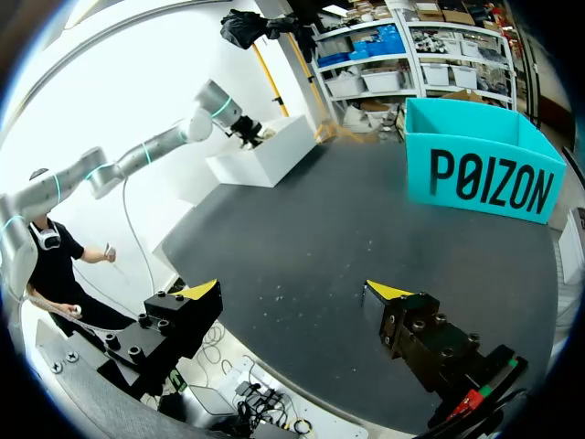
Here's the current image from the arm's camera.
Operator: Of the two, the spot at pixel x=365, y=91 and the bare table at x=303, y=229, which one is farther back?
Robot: The spot at pixel x=365, y=91.
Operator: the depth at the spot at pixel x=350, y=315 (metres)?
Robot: 0.252 m.
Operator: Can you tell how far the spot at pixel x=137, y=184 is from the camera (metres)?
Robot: 1.168 m.
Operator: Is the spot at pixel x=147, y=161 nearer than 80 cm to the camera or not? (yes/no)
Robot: Yes.
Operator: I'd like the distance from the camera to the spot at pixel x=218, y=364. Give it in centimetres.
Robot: 90.8 cm.
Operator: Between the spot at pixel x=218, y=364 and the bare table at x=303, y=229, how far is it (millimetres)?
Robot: 1159 mm.
